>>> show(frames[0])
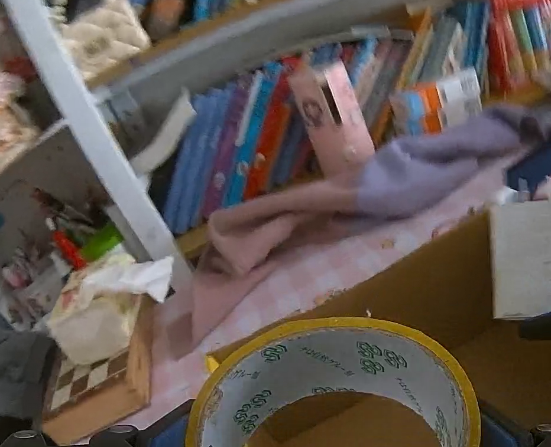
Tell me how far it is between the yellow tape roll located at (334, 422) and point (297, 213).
approx 285 mm
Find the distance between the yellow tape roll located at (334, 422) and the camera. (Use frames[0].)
About 332 mm.
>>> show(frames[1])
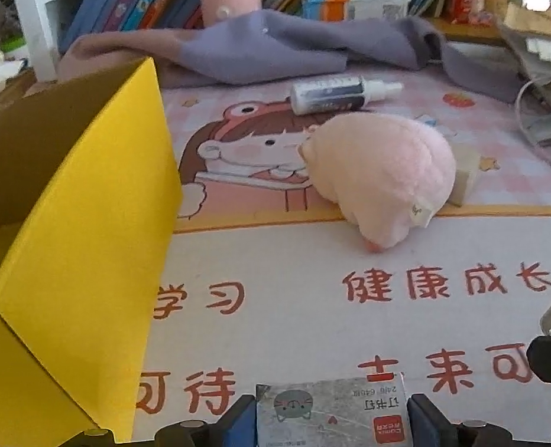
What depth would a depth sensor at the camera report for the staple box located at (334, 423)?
Depth: 133 mm.
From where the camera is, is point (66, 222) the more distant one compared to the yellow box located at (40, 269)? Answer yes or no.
yes
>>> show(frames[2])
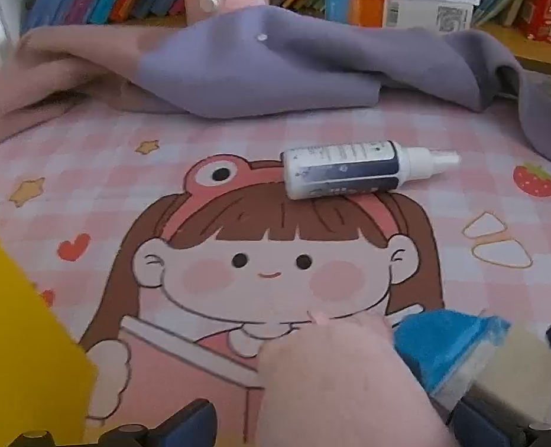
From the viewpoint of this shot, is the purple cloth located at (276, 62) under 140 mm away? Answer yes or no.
no
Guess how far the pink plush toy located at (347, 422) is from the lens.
Depth: 103 mm.
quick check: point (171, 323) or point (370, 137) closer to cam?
Point (171, 323), I think.
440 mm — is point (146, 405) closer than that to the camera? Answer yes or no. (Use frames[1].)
yes
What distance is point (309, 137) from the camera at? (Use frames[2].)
334 mm, roughly.
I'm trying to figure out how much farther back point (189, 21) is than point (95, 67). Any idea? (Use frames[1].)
Roughly 115 mm farther from the camera.
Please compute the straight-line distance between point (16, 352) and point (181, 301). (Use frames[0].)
Roughly 284 mm in a straight line.
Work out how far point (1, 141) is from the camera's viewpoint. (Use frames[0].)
Maybe 514 mm.
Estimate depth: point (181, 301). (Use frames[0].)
Approximately 607 mm.
